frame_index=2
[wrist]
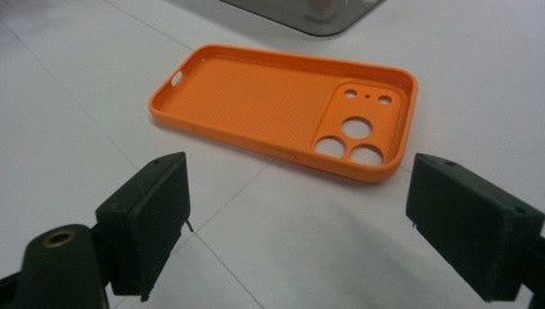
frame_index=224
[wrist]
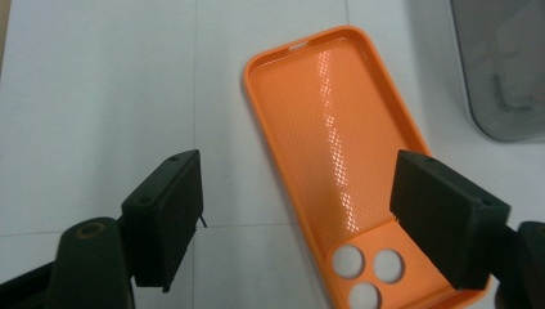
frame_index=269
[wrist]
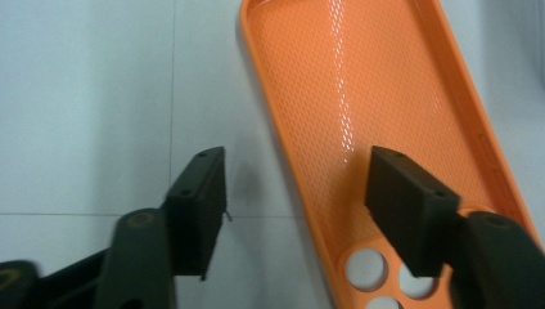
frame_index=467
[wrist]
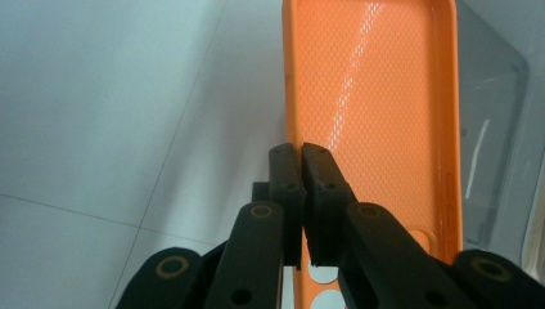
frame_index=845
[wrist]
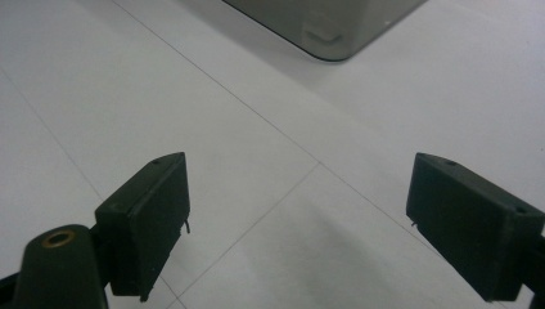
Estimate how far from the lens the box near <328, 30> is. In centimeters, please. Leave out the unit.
18.2
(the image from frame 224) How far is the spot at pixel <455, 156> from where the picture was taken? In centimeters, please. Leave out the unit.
15.6
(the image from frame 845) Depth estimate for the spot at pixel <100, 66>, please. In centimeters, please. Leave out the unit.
18.5
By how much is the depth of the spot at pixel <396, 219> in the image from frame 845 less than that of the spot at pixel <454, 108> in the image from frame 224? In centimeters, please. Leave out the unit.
2.3
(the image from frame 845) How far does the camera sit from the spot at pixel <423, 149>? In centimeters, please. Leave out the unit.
16.3
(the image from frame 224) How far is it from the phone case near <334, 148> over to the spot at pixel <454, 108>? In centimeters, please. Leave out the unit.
7.5
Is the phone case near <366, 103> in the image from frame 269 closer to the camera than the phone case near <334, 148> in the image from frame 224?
yes
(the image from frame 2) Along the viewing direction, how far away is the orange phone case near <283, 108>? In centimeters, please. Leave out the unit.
17.5
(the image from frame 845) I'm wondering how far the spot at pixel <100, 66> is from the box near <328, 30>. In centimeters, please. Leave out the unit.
15.2
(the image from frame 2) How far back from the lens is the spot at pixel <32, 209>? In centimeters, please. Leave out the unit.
15.4
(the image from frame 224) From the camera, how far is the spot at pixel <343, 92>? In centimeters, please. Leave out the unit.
16.0
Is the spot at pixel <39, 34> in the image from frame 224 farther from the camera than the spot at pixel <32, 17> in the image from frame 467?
yes
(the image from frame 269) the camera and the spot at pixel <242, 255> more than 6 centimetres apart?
yes
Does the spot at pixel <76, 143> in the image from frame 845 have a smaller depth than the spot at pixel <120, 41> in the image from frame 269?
no
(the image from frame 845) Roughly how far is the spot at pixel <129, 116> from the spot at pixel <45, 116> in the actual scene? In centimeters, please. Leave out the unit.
4.7
